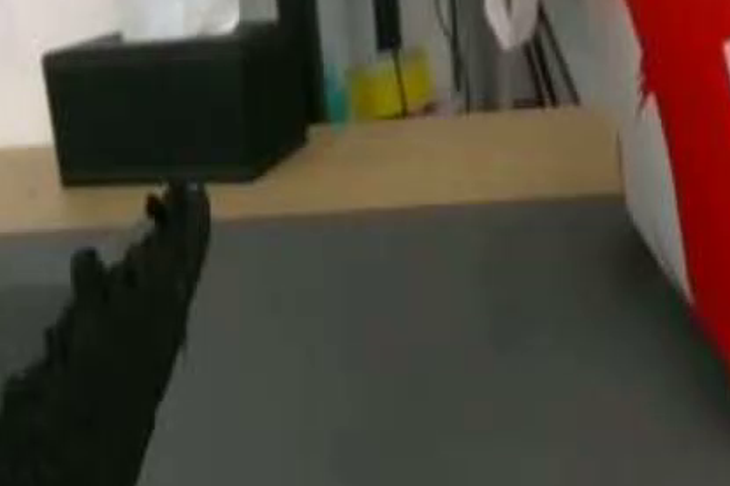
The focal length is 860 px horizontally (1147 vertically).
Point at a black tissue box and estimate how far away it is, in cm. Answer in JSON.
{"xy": [208, 110], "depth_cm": 75.2}
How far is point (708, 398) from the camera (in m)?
0.407
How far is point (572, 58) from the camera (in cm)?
326.0
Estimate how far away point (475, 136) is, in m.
0.831
